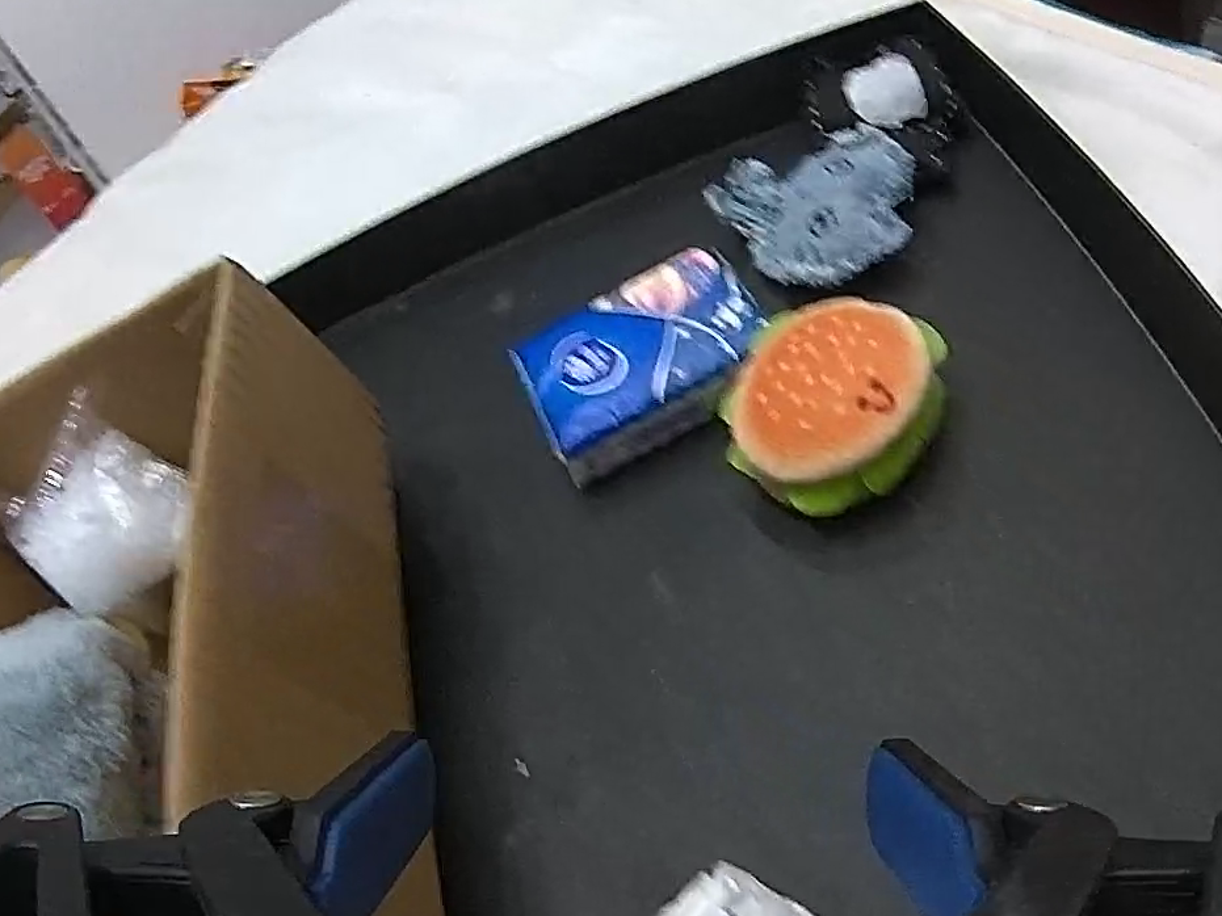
Turning the picture 90 degrees anticlockwise into portrait, which half would hold the orange-and-green burger toy at pixel (836, 407), the bottom or top?
Top.

Slicing the image top to bottom at a point between the blue tissue pack and the grey knitted toy at pixel (823, 210), would the blue tissue pack be in the left or right half?
Left.

Is it true or false that the grey knitted toy at pixel (823, 210) lies on the side of the blue tissue pack opposite the right?
False.

